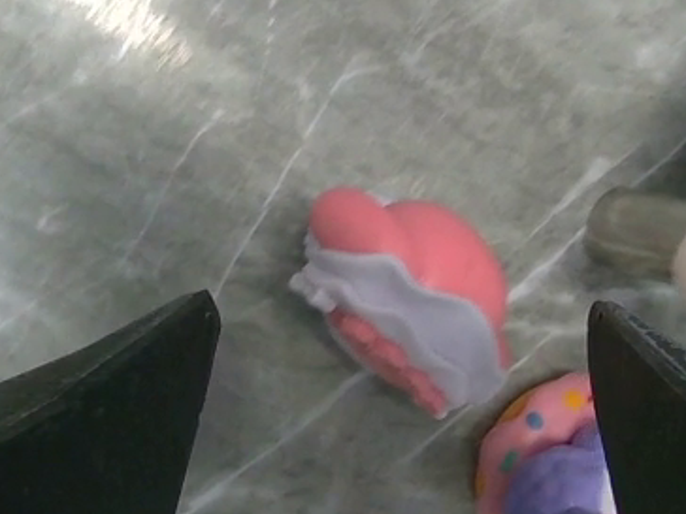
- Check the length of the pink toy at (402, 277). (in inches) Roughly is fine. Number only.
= 2
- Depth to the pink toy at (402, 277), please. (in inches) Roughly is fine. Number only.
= 5
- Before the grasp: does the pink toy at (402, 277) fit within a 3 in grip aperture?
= Yes.
